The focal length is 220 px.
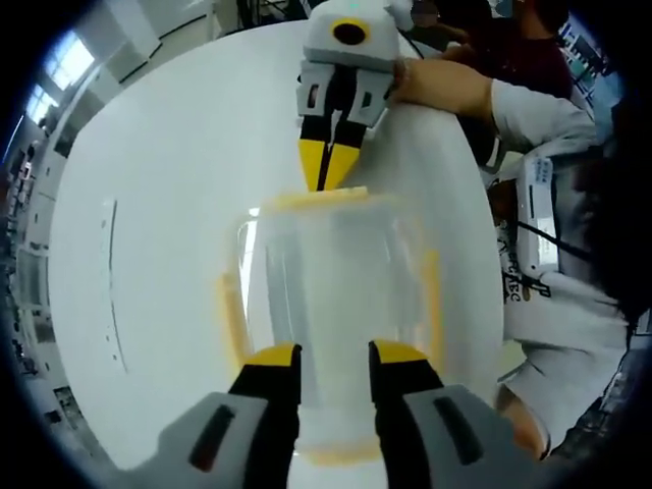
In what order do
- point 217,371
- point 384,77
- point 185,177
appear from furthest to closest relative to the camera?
point 185,177 → point 217,371 → point 384,77

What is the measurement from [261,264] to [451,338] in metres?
0.225

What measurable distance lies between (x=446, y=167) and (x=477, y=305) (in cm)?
17.2

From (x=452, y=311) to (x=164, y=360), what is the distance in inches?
14.51

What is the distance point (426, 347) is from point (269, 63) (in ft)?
1.571

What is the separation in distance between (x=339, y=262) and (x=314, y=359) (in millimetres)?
104

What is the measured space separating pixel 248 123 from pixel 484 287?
365 millimetres

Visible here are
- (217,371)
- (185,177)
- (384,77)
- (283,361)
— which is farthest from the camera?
(185,177)

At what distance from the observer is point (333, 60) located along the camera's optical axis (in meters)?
0.130

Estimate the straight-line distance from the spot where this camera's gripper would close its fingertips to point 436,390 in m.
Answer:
0.079

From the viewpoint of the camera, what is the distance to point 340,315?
0.669 ft

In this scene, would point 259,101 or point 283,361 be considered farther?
point 259,101

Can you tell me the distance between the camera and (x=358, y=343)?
19.9 centimetres

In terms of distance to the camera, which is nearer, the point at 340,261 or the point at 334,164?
the point at 334,164

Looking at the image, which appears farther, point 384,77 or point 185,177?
point 185,177

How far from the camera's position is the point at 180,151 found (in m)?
0.236

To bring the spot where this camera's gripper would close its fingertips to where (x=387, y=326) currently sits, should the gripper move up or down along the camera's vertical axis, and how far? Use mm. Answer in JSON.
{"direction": "down", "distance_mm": 34}

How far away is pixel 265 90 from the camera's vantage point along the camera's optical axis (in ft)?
0.823

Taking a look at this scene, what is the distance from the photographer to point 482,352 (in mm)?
193

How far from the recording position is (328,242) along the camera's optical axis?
0.215 meters

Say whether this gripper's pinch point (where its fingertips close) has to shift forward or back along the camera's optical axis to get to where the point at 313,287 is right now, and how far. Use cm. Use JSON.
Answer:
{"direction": "forward", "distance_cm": 8.4}

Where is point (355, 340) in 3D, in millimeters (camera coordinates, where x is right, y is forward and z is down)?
(24, 200, 97)

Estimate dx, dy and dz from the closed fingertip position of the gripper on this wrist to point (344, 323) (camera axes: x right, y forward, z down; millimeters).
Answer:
(16, 78, 28)

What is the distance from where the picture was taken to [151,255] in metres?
0.213

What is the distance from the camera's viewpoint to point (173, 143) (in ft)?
0.785

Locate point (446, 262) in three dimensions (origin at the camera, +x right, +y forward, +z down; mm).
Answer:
(127, 212, 20)

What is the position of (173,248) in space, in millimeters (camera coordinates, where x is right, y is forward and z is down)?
(-195, 214, 5)
